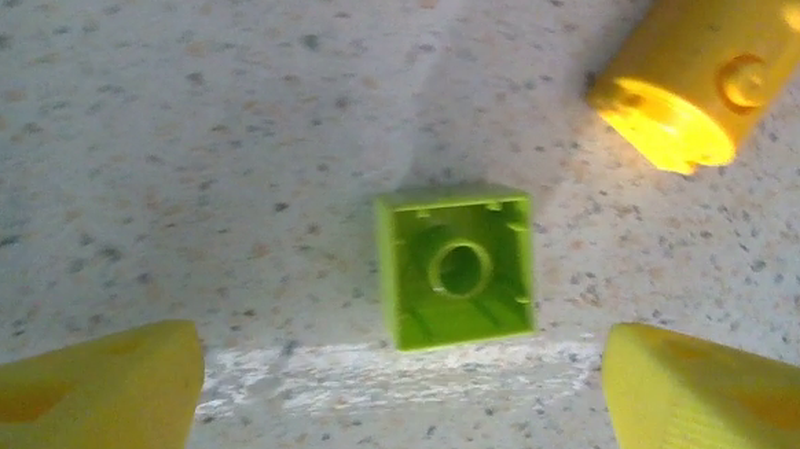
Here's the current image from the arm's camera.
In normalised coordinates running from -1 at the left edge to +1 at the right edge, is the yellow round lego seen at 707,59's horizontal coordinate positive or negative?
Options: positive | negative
positive

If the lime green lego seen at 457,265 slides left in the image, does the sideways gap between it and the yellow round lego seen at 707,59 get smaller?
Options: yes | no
no

